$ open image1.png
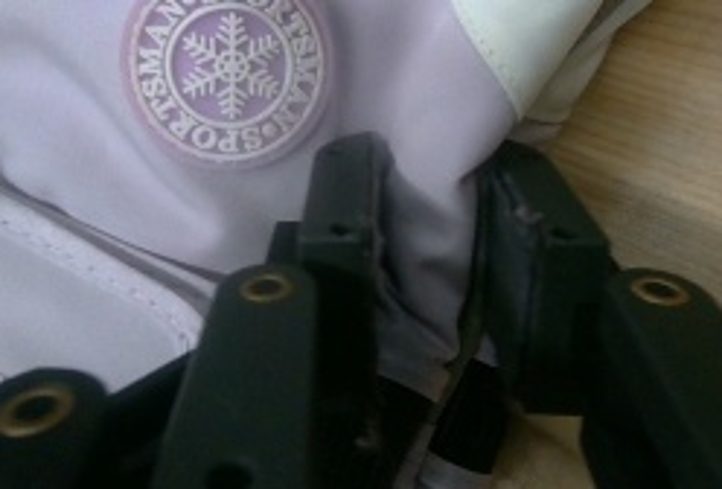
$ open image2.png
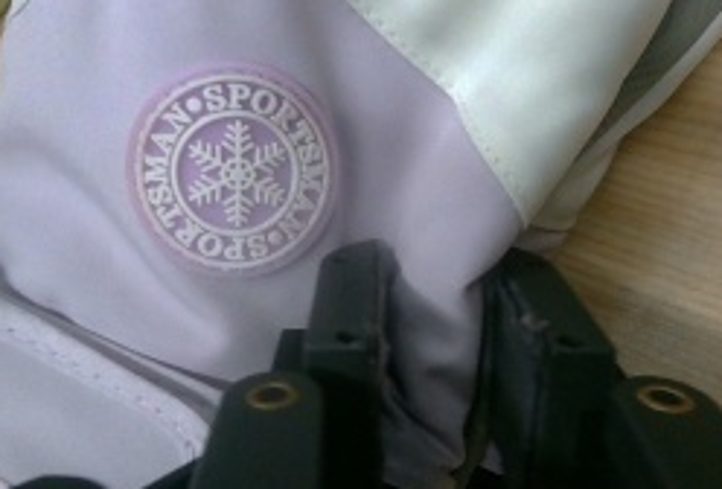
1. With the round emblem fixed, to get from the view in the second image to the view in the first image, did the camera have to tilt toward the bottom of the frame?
yes
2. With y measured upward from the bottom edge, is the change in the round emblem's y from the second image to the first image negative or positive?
positive
